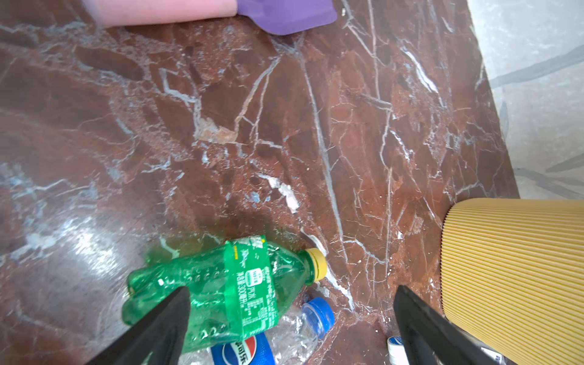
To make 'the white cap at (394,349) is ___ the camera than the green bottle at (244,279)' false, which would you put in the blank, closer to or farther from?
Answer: closer to
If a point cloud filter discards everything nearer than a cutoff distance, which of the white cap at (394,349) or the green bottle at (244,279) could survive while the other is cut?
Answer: the white cap
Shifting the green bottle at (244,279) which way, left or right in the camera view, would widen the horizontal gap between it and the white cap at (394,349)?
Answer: left
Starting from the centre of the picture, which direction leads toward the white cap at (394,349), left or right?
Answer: right
